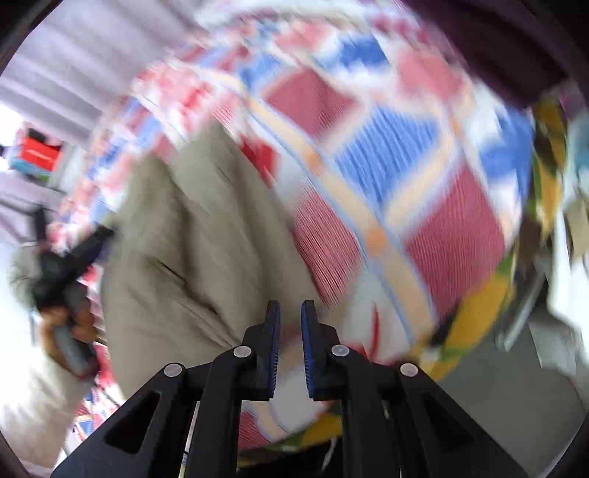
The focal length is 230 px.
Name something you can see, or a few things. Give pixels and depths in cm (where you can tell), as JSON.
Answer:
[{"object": "bedspread", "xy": [386, 166], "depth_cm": 16.3}, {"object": "jacket", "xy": [191, 236]}]

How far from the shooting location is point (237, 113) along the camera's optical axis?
11.35 inches

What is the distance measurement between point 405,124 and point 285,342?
0.217 m

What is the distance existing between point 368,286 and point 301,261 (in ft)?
0.201

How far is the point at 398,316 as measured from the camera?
0.466 feet

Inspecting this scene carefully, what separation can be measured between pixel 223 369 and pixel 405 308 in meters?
0.127

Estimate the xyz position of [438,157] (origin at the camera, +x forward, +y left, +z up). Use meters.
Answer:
(0.130, -0.111, 0.070)

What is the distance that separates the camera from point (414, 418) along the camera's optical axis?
0.043 meters

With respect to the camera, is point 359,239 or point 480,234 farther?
point 359,239

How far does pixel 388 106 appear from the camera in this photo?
0.184 metres

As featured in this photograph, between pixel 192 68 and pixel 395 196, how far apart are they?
0.659 meters

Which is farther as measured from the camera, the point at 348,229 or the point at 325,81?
the point at 325,81

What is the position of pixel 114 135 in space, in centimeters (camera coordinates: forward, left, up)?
(60.2, 68.0, 45.7)

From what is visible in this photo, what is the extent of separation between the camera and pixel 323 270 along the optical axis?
18.5 centimetres

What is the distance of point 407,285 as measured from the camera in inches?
5.53

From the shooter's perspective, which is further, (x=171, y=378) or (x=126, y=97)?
(x=126, y=97)

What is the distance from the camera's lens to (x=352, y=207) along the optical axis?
183mm

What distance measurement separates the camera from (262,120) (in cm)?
26.2
